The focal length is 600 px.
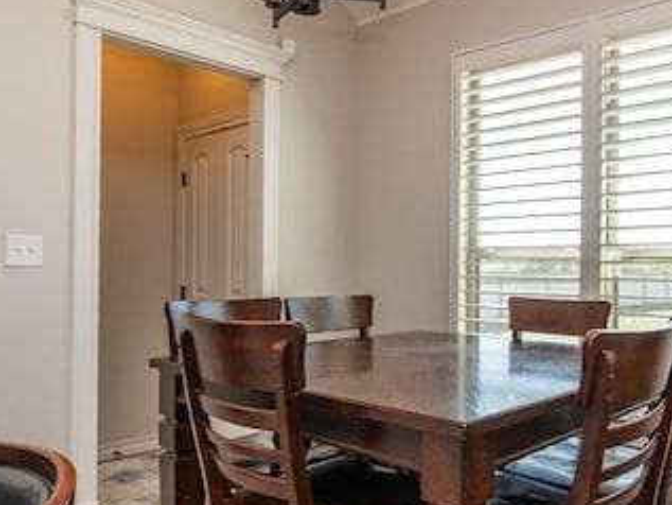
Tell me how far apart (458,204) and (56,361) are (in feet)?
6.57

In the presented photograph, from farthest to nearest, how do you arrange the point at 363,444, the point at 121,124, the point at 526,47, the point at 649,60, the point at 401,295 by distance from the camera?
the point at 121,124 > the point at 401,295 > the point at 526,47 > the point at 649,60 > the point at 363,444

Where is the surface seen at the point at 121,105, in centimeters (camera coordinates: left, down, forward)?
(132, -94, 424)

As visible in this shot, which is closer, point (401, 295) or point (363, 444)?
point (363, 444)

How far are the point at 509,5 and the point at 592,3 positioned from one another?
49 centimetres

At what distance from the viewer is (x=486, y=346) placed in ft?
6.81

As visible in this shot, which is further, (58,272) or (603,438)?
(58,272)

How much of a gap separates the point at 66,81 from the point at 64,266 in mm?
776

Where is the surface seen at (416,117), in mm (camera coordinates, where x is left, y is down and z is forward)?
(-493, -784, 3509)

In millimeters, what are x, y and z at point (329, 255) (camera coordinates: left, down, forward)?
(7, 22, 3741)

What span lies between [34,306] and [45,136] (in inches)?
27.4

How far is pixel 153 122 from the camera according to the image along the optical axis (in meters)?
4.40

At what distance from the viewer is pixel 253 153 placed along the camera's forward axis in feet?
11.6

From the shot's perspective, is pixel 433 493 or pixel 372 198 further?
pixel 372 198

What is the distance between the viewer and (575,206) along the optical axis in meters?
2.70

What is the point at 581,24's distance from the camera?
2.68m

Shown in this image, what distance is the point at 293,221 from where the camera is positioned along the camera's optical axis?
359 cm

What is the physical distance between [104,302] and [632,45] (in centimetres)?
339

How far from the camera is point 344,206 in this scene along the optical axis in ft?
12.5

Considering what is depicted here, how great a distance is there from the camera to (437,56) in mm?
3398

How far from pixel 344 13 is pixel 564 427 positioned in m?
3.16

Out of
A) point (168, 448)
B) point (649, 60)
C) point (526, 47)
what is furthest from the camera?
point (526, 47)

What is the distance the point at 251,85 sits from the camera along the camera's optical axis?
3539mm
